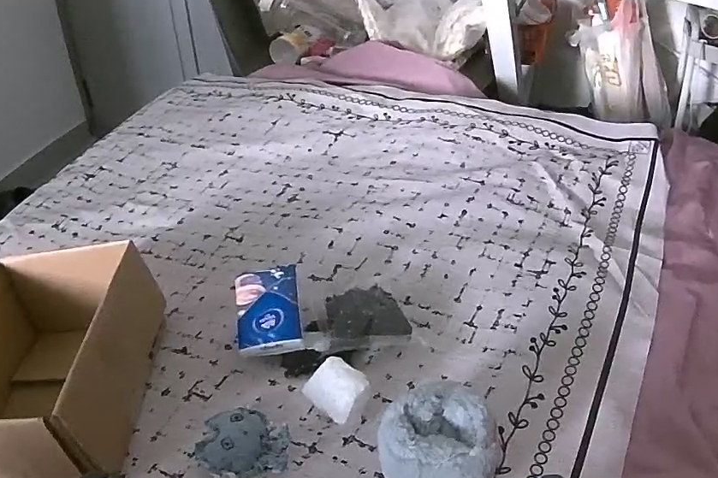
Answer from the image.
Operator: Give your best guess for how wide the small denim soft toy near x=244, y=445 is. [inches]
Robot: roughly 2.7 in
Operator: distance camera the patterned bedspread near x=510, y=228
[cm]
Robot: roughly 61.5 cm
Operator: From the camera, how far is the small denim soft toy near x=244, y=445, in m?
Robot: roughly 0.435 m
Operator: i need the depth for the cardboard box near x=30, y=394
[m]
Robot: roughly 0.527 m
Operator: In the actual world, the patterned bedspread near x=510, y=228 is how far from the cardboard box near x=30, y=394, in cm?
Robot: roughly 48.3 cm
